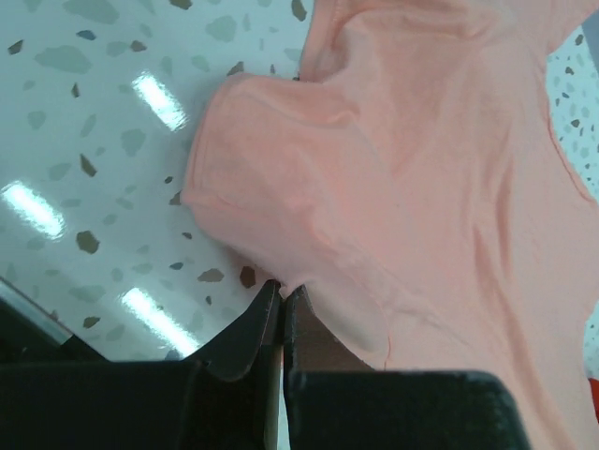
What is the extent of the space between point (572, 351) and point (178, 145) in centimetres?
64.5

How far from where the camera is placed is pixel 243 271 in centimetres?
34.0

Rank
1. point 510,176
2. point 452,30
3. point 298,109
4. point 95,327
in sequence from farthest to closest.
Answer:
point 510,176 → point 452,30 → point 298,109 → point 95,327

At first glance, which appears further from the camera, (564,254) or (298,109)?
(564,254)

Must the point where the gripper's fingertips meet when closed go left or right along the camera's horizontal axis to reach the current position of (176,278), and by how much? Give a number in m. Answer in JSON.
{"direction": "left", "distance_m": 0.104}

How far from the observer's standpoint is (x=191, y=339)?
326mm

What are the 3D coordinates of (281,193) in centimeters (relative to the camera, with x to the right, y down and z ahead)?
(-2.1, -2.9, 31.3)

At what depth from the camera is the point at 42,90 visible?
26.2 centimetres

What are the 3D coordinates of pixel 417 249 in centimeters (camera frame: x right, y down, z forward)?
(13.2, 2.6, 42.8)

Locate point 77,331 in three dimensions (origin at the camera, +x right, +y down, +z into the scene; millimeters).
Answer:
(-182, 82, 287)

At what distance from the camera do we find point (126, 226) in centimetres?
29.5

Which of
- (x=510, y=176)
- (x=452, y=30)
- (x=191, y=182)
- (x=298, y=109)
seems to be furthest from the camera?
(x=510, y=176)

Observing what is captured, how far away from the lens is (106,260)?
29.1 centimetres

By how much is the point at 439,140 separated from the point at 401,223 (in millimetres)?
104

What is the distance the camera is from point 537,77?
0.439 m

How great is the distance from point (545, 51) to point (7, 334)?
60.0cm

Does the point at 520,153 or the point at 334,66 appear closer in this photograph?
the point at 334,66

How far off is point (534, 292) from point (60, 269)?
57.3 centimetres

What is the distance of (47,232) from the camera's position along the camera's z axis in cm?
27.3

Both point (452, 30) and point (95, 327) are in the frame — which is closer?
point (95, 327)

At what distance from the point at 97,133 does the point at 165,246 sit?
0.102 meters

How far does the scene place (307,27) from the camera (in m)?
0.341

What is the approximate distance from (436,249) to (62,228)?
383 mm

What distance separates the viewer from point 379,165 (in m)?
0.388

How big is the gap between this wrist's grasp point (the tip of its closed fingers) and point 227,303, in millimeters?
204

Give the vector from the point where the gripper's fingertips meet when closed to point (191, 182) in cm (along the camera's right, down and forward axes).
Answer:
(-7.7, -5.8, 12.4)

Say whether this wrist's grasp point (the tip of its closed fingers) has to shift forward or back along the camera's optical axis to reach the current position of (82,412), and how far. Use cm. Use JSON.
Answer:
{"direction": "back", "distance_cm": 11.8}
